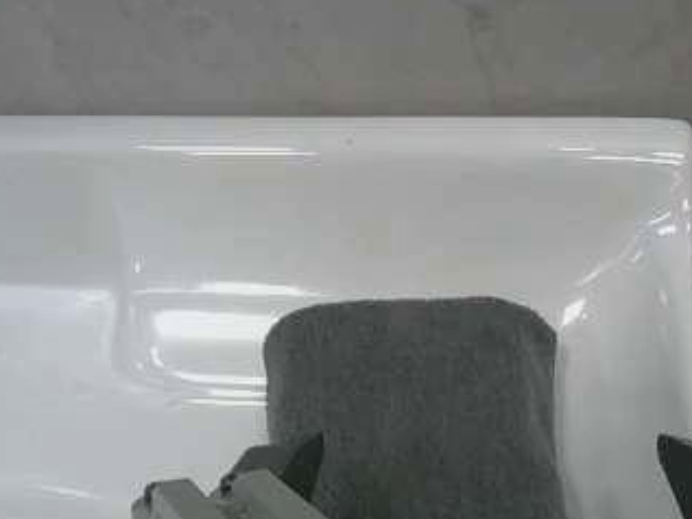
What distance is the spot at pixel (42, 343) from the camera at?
~343 millimeters

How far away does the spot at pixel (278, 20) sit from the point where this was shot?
~288 millimeters

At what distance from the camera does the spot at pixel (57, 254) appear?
~349 millimeters

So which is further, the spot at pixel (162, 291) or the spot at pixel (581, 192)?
the spot at pixel (162, 291)

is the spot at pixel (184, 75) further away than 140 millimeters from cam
yes

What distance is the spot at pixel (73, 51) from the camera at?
~312 millimeters

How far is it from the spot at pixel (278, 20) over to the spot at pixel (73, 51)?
~78 millimeters

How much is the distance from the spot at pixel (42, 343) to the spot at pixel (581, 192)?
~214 millimeters

